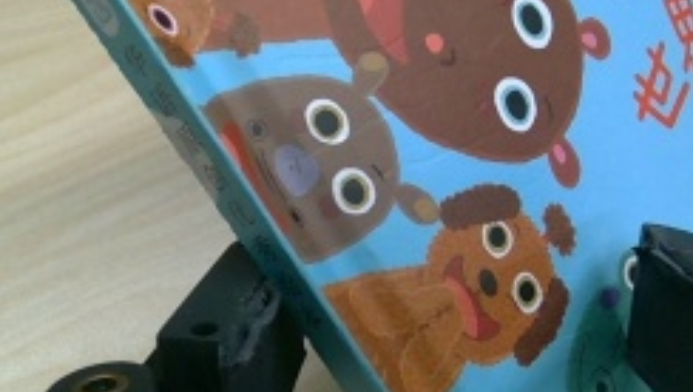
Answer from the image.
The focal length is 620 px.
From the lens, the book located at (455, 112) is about 86 mm away.
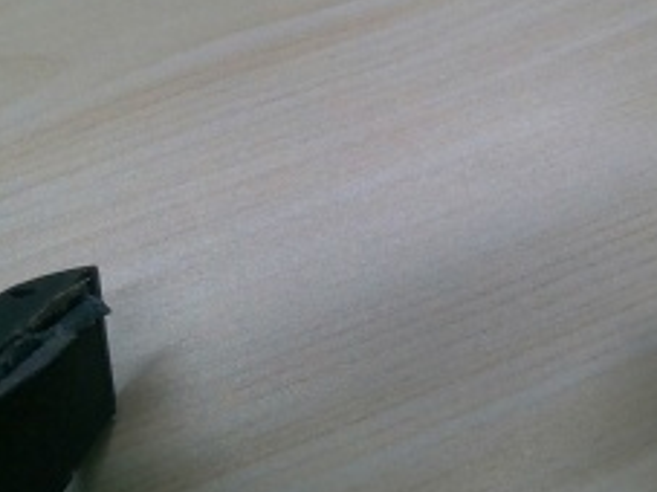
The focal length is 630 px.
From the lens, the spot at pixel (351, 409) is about 99 mm away.
